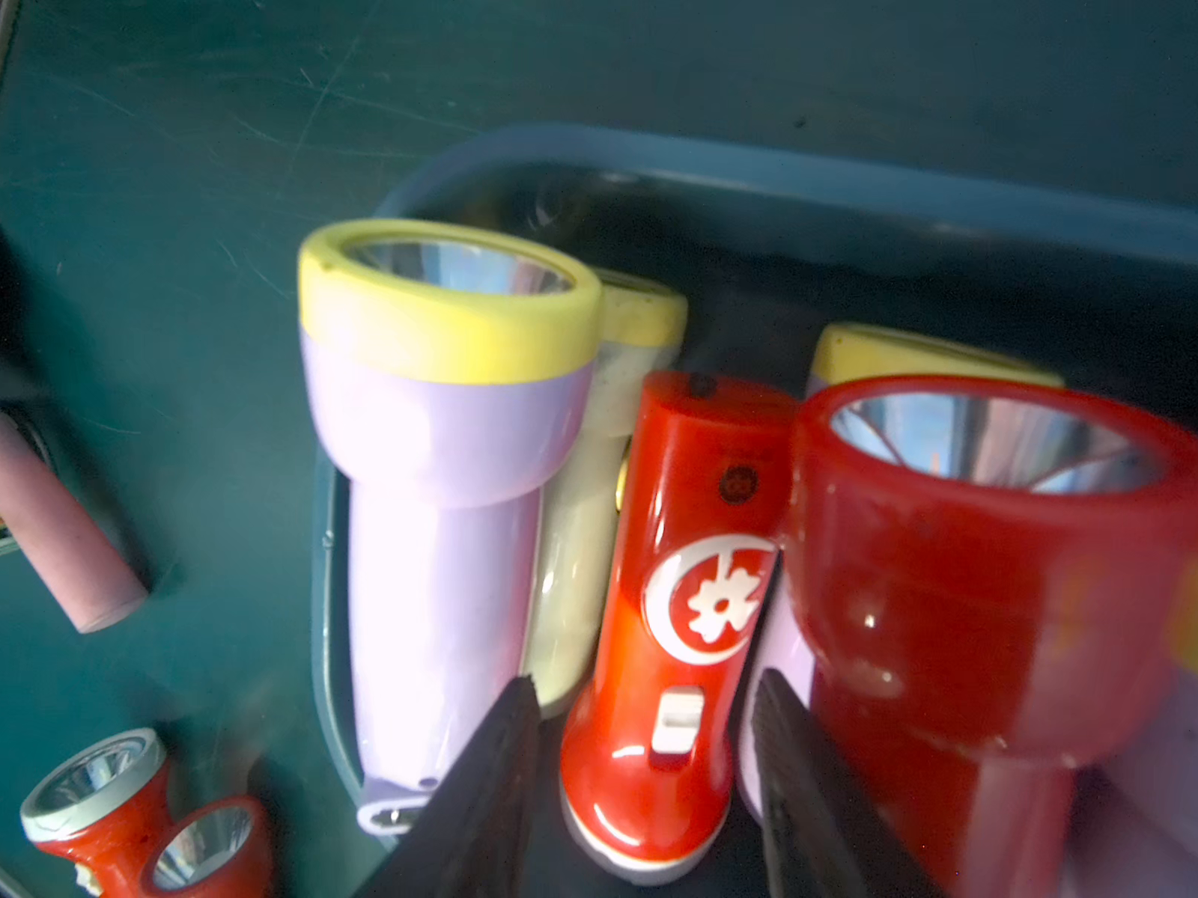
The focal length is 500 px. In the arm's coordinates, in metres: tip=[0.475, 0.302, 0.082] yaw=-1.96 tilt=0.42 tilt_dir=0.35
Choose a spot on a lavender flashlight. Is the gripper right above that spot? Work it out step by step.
Lavender flashlight: pixel (449, 319)
Going straight down, the gripper lands at: (669, 683)
Error right in the image ~ -0.025 m
Error up in the image ~ 0.069 m
Image right, in the arm's axes = (cos(yaw), sin(yaw)) = (cos(-1.96), sin(-1.96)) = (-0.379, -0.925)
Image up, in the arm's axes = (-sin(yaw), cos(yaw)) = (0.925, -0.379)
Move = error right * image right + error up * image up = -0.025 * (-0.379, -0.925) + 0.069 * (0.925, -0.379) = (0.073, -0.003) m
Target = tip + move = (0.475, 0.302) + (0.073, -0.003) = (0.548, 0.299) m
Length of the move = sqrt(0.073**2 + (-0.003)**2) = 0.073 m
Lined up (within 0.02 m)? 0.073 >= 0.02, so no
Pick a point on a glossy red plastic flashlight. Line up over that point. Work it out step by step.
Glossy red plastic flashlight: pixel (649, 765)
Going straight down, the gripper lands at: (669, 683)
Error right in the image ~ -0.004 m
Error up in the image ~ -0.019 m
Image right, in the arm's axes = (cos(yaw), sin(yaw)) = (cos(-1.96), sin(-1.96)) = (-0.379, -0.925)
Image up, in the arm's axes = (-sin(yaw), cos(yaw)) = (0.925, -0.379)
Move = error right * image right + error up * image up = -0.004 * (-0.379, -0.925) + (-0.019) * (0.925, -0.379) = (-0.016, 0.011) m
Target = tip + move = (0.475, 0.302) + (-0.016, 0.011) = (0.459, 0.313) m
Length of the move = sqrt((-0.016)**2 + 0.011**2) = 0.019 m
Lined up to begin with (within 0.02 m)? 0.019 < 0.02, so yes
